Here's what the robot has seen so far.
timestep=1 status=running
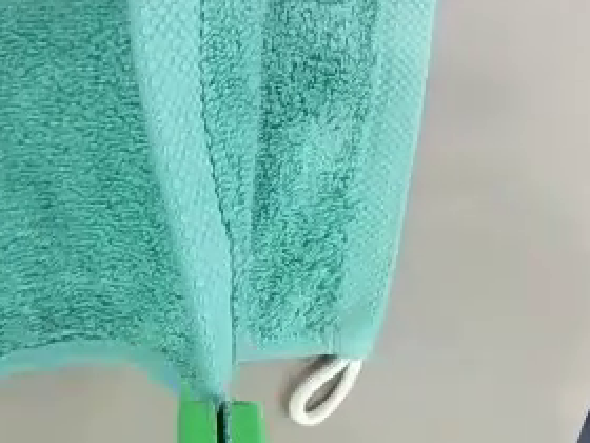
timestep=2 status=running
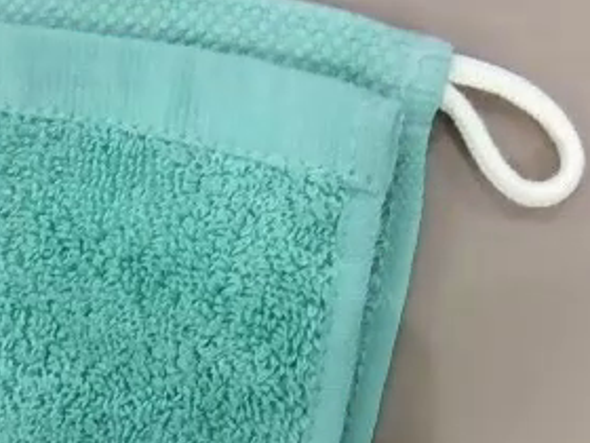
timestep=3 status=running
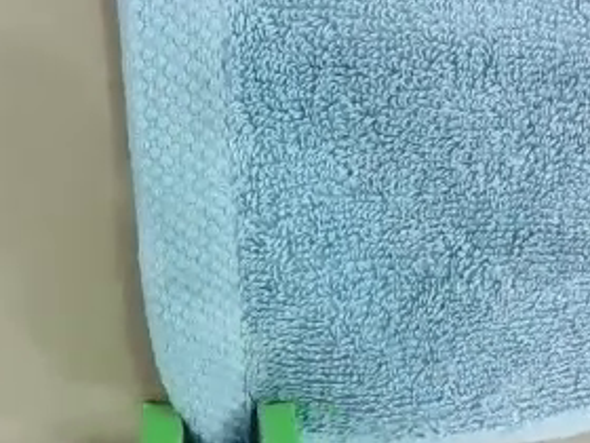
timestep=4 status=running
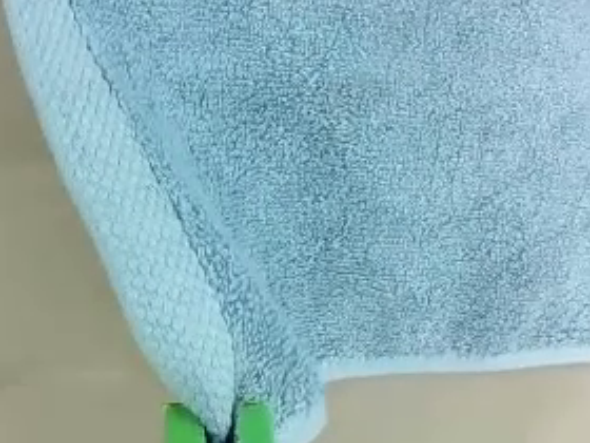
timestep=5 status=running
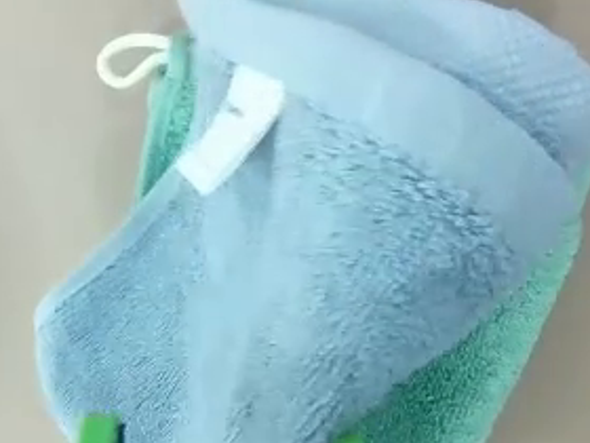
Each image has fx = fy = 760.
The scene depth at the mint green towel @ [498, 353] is 22.6 cm.
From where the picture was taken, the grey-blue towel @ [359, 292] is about 13.8 cm away.
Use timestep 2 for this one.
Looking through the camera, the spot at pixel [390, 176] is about 13.3 cm away.
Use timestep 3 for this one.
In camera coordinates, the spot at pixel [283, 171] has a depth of 13.9 cm.
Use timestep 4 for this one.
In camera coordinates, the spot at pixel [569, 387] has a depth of 27.9 cm.
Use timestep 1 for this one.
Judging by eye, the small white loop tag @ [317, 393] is 27.0 cm from the camera.
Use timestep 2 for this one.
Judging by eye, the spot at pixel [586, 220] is 13.9 cm from the camera.
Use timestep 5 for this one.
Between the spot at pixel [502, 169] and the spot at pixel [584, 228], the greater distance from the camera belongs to the spot at pixel [584, 228].
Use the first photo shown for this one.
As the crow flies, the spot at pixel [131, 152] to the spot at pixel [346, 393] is 12.2 cm.
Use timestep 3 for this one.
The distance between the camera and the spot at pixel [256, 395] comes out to 15.2 cm.
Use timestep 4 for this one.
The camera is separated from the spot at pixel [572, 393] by 28.0 cm.
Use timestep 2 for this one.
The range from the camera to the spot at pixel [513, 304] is 14.3 cm.
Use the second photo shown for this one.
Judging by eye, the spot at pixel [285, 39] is 13.2 cm from the camera.
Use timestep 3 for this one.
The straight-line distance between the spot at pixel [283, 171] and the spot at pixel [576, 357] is 8.4 cm.
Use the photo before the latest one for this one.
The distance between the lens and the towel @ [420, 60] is 21.5 cm.
